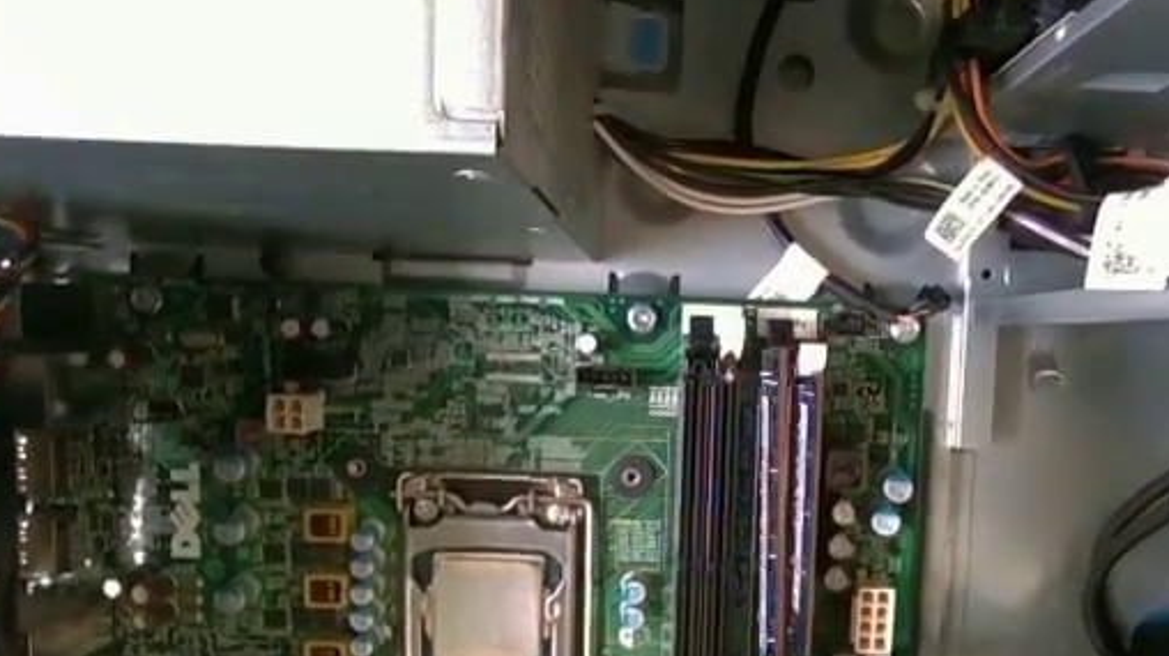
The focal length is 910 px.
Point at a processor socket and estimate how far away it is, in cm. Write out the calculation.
Pixel: (498, 542)
Endpoints: (408, 593), (587, 593)
Size in the image = 587 - 408 = 179 px
Physical size ≈ 4.9 cm
Distance = focal length · physical size / size in the image = 910 · 4.9 / 179 = 24.9 cm
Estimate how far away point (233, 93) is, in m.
0.10
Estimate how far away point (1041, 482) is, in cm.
27.7
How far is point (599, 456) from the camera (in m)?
0.25
